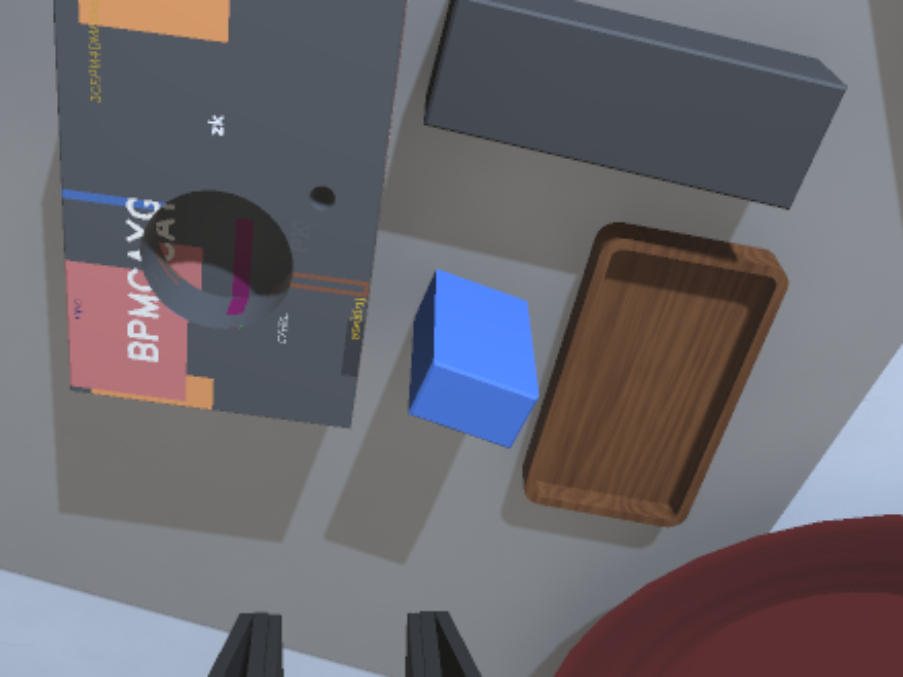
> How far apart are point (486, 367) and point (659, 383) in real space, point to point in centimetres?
About 7.8cm.
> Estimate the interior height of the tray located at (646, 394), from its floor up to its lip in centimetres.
About 0.8cm.
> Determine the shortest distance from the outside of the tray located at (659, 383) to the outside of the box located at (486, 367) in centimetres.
About 1.4cm.
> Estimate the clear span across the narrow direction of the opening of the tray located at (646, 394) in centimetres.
About 4.8cm.
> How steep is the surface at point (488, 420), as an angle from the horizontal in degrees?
About 0 deg.
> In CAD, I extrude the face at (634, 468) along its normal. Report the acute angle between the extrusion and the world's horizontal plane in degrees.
About 90 deg.
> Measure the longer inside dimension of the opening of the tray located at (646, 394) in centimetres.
About 9.2cm.
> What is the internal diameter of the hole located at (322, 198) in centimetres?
About 0.6cm.
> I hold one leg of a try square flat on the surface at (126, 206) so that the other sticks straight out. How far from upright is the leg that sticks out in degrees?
About 0 deg.
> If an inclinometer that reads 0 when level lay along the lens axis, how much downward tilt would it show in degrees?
About 59 deg.
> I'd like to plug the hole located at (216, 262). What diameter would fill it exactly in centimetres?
About 3.9cm.
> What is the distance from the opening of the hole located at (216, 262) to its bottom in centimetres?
About 1.7cm.
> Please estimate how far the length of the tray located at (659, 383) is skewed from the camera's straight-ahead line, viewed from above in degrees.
About 12 deg.
